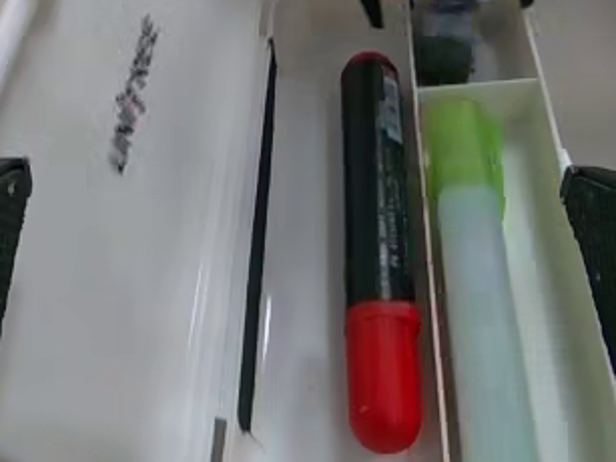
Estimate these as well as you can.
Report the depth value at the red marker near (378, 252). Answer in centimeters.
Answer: 20.7 cm
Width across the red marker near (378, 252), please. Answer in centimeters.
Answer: 1.8 cm
